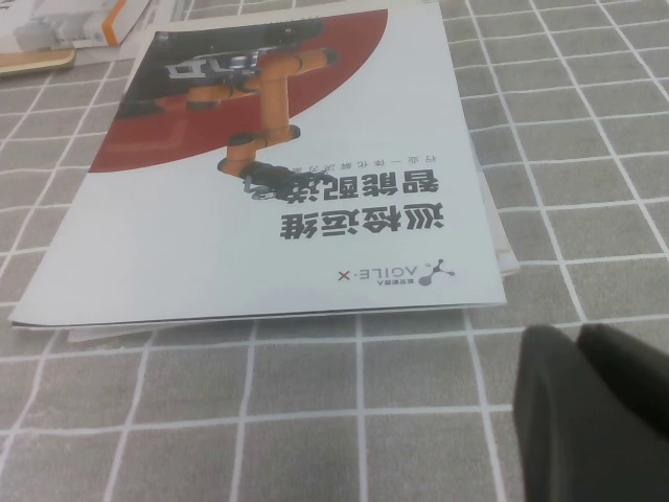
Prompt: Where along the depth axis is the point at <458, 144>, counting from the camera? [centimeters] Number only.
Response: 33.2

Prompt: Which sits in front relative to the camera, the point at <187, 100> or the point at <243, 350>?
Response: point at <243, 350>

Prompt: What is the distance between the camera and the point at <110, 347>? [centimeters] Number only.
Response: 29.1

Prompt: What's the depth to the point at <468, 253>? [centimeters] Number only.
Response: 27.4

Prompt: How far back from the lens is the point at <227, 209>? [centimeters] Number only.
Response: 31.7

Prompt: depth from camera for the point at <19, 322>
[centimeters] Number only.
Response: 28.3

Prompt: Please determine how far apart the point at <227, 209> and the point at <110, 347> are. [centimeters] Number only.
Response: 8.6

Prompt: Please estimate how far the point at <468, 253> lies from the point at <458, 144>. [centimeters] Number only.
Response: 8.2

